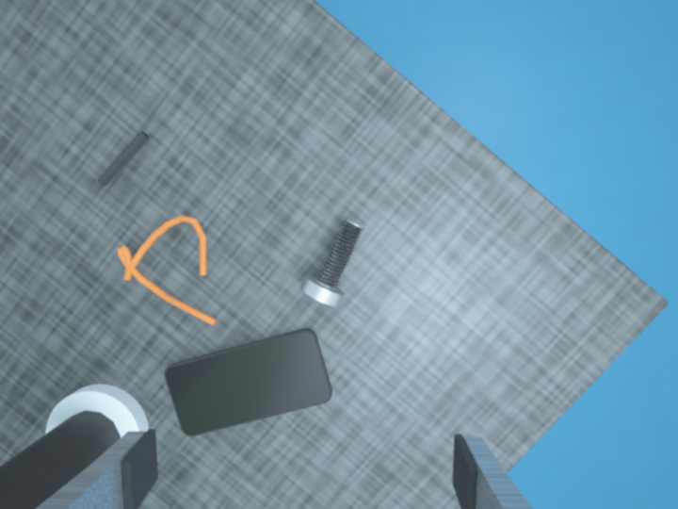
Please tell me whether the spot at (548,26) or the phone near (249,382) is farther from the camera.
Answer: Depth comparison of the spot at (548,26) and the phone near (249,382): the farther is the spot at (548,26).
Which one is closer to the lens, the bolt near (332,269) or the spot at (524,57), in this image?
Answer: Depth-wise, of the bolt near (332,269) and the spot at (524,57), the nearer is the bolt near (332,269).
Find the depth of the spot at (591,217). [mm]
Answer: The depth of the spot at (591,217) is 1101mm.
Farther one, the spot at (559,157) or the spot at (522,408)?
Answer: Checking the spot at (559,157) against the spot at (522,408), the farther from the camera turns out to be the spot at (559,157).
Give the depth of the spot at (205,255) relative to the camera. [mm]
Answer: As far as I can tell, the spot at (205,255) is 405mm from the camera.
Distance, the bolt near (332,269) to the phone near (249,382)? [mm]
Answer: The distance of the bolt near (332,269) from the phone near (249,382) is about 134mm.
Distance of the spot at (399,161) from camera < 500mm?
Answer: Yes.
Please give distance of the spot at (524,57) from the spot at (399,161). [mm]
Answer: The distance from the spot at (524,57) to the spot at (399,161) is 879mm.
